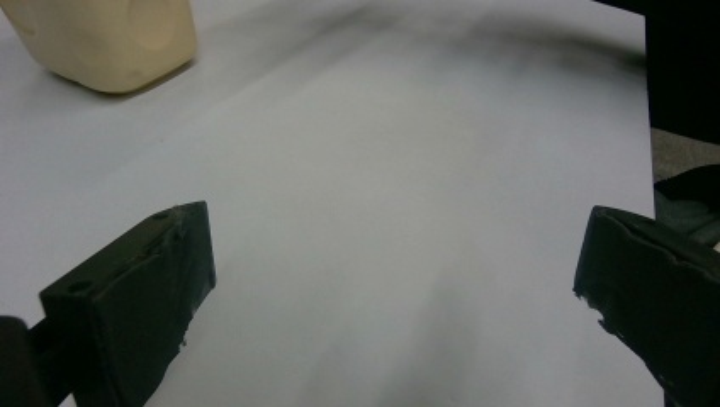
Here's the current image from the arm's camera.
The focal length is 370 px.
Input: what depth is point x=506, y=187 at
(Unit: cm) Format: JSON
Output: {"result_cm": 21}
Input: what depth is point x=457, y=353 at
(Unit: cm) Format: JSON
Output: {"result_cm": 15}
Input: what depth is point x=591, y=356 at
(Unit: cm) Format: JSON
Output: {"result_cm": 15}
